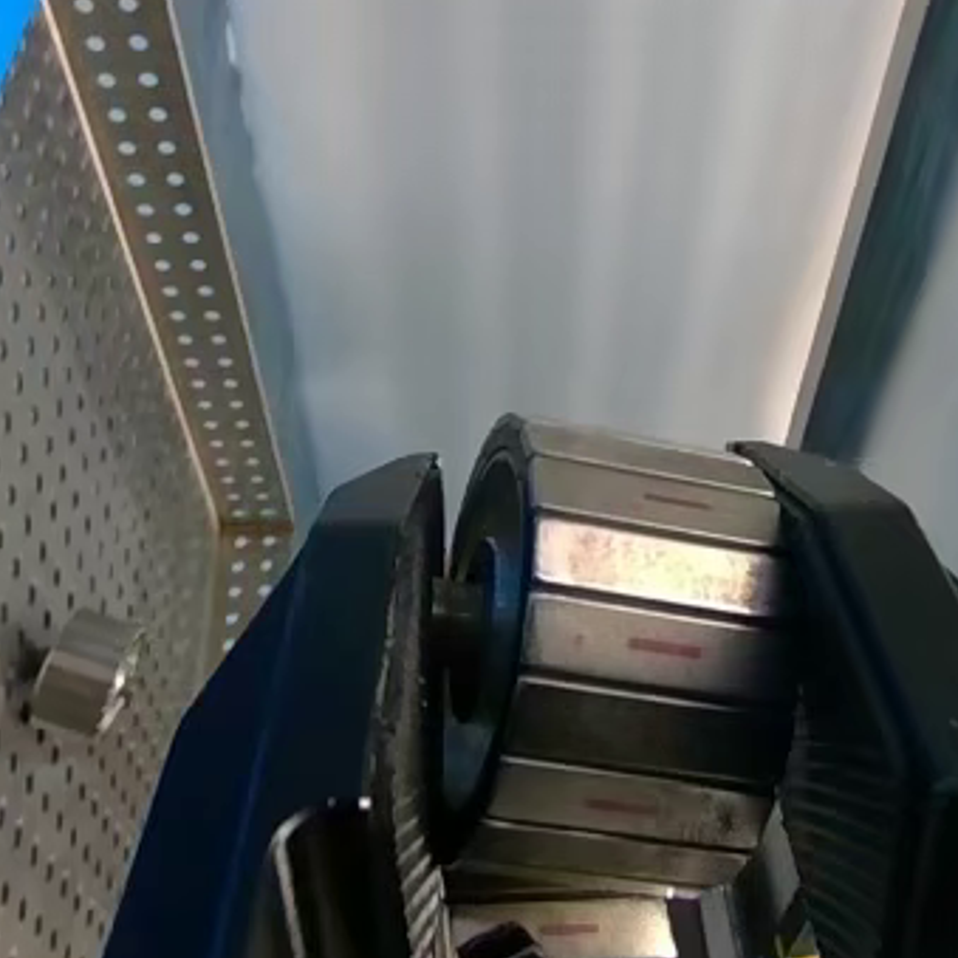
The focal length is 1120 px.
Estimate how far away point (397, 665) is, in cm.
7.2
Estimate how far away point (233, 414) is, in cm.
63.5
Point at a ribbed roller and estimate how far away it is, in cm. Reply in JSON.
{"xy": [608, 645], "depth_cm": 8.0}
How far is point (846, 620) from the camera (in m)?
0.07
